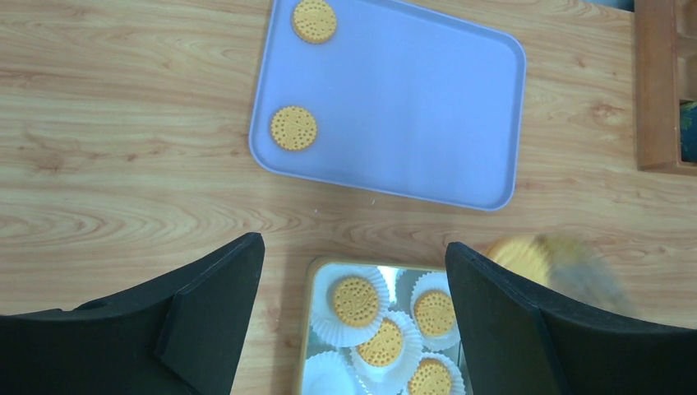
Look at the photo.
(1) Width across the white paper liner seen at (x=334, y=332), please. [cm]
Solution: 7.8 cm
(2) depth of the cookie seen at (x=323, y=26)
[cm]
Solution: 38.4 cm
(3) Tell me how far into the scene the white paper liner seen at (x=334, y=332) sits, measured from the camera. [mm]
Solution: 344 mm
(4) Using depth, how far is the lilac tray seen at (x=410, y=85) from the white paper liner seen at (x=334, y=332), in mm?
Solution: 282 mm
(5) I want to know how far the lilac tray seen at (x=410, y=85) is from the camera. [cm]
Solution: 41.1 cm
